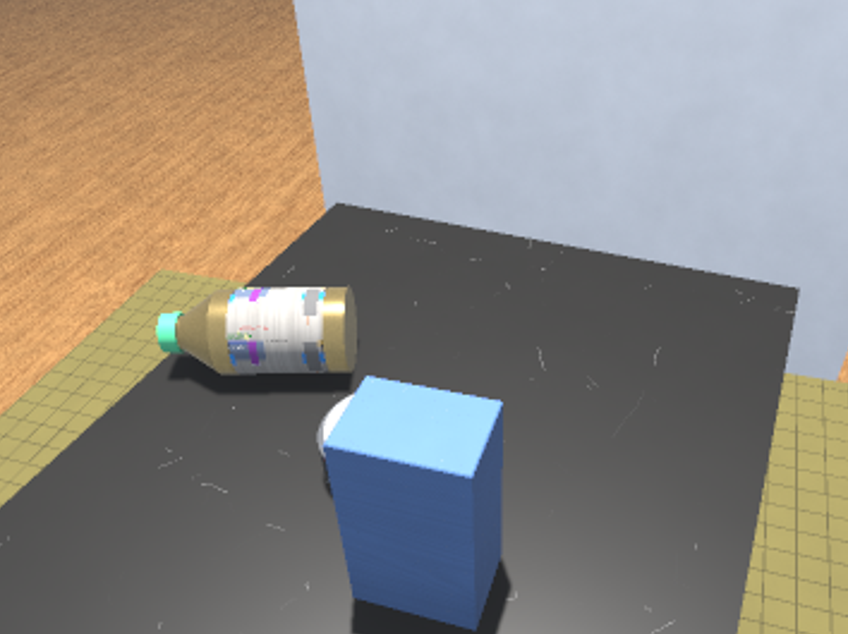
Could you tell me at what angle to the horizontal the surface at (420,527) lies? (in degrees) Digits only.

90

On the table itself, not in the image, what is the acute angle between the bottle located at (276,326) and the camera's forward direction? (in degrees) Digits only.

85

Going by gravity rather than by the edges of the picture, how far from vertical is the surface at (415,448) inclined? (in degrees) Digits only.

90

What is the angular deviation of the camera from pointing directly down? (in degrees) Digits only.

54

